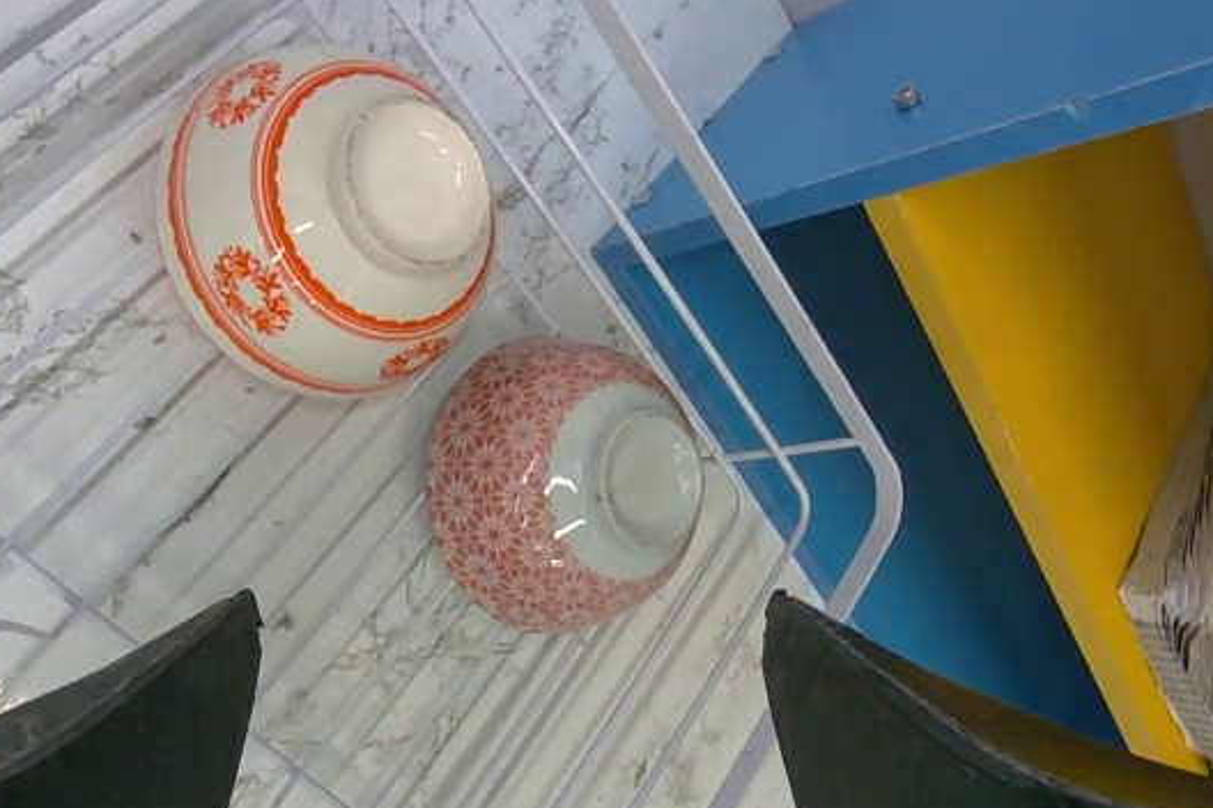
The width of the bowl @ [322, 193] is 98 millimetres.
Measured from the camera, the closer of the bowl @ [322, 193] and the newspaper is the bowl.
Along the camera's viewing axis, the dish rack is 274 millimetres out.
